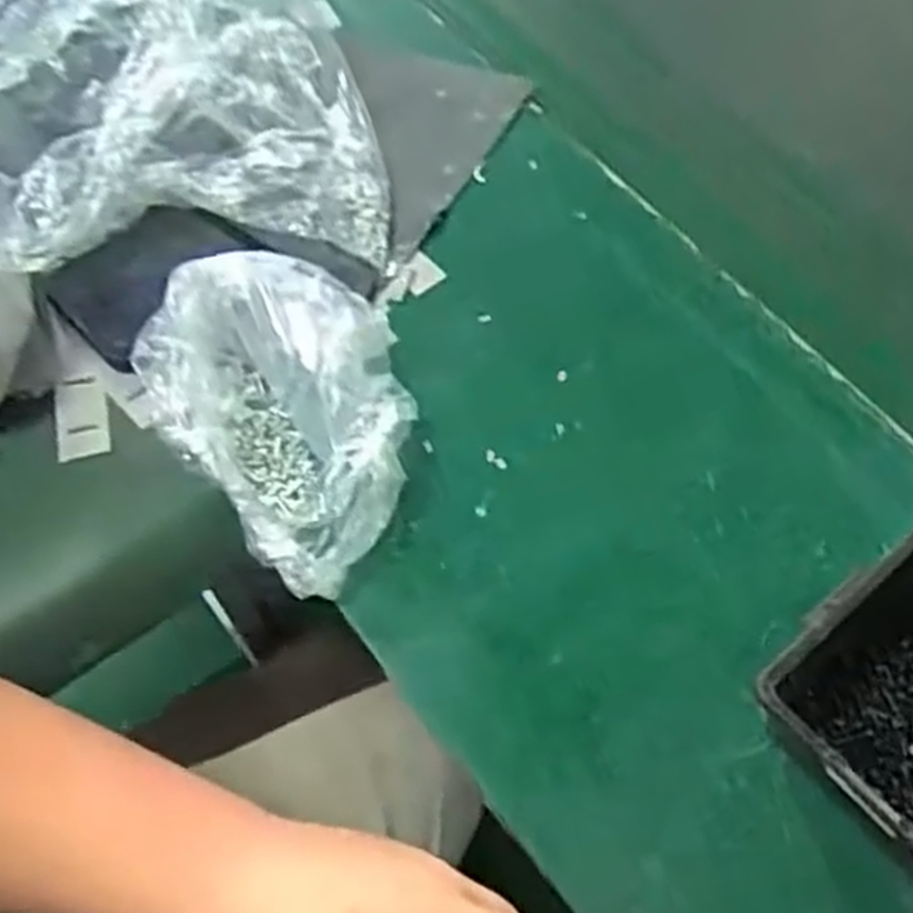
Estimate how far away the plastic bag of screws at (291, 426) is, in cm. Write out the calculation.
Endpoints: (295, 258), (295, 594)
True span ~ 16.1 cm
Span in the image = 594 - 258 = 336 px
Focal length ~ 1000 px
Depth = focal length * true span / span in the image = 1000 * 16.1 / 336 = 47.9 cm
